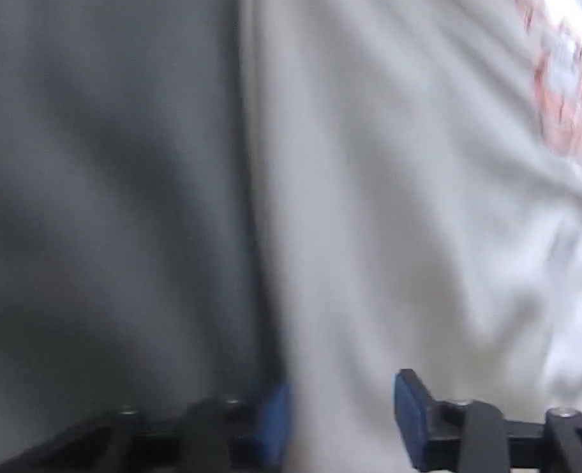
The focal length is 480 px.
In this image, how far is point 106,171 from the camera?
0.141 m

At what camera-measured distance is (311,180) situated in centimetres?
17.6

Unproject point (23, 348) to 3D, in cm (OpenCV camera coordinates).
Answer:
(-7.7, 3.0, 11.7)

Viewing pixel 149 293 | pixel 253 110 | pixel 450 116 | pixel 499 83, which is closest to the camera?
pixel 149 293

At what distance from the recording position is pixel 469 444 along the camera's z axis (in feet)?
0.258

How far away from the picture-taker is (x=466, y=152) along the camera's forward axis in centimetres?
23.0

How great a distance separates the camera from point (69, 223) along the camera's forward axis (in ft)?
0.431

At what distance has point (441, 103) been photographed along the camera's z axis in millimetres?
230

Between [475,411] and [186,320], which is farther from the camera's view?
[186,320]

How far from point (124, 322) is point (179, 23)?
11.3cm

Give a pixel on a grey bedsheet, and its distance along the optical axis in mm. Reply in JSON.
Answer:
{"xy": [20, 87], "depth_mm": 132}

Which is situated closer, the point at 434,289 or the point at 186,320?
the point at 186,320

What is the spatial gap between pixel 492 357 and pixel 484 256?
0.049m

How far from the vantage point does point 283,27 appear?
0.624 feet

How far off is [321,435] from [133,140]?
11.7cm

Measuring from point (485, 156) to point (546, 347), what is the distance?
0.110m

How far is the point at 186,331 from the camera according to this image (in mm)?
142

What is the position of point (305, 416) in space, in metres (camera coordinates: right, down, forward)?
(0.004, 0.059, 0.150)
